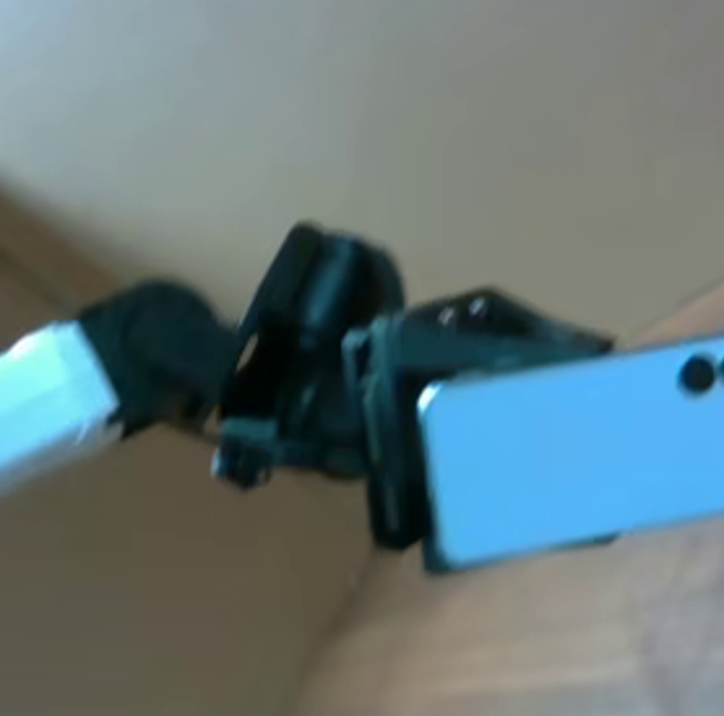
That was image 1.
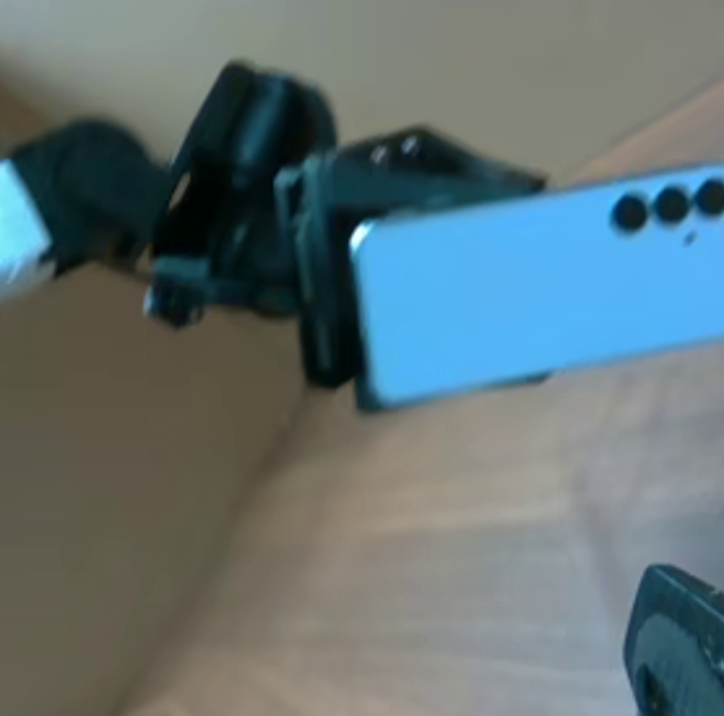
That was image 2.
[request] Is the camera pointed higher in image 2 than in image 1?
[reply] no
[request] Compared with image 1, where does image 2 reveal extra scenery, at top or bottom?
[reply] bottom
